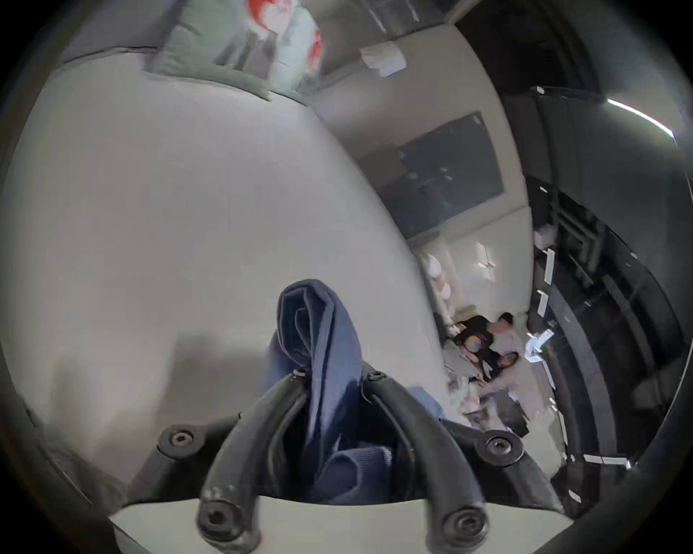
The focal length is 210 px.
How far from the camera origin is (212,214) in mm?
185

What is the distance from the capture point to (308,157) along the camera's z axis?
509 millimetres

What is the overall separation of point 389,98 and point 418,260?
2387 millimetres

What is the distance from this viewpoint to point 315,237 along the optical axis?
1.180 ft

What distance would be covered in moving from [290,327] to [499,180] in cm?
370.5

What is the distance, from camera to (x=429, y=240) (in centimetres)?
313.1

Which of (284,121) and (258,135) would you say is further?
(284,121)

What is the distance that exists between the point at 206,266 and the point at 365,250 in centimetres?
45.1

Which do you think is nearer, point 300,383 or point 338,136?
point 300,383

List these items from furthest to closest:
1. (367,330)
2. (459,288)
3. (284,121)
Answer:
(459,288) → (284,121) → (367,330)

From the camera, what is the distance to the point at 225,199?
20.8 centimetres

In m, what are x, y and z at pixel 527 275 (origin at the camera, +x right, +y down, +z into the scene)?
(4.235, -0.024, 3.585)

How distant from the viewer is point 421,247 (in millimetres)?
3160

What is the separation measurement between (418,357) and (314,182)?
616 millimetres

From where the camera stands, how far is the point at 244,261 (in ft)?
0.675

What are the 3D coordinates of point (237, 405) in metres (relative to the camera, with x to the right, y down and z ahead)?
(-0.091, 0.107, 0.133)

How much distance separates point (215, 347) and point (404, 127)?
2.986 metres

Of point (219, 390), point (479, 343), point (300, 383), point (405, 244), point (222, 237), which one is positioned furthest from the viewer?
point (479, 343)

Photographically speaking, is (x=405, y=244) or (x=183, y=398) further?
(x=405, y=244)

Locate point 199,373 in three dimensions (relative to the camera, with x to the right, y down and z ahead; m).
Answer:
(-0.113, 0.074, 0.119)

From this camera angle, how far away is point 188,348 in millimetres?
121

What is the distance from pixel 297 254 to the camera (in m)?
0.295

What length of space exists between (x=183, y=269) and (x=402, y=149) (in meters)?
2.956
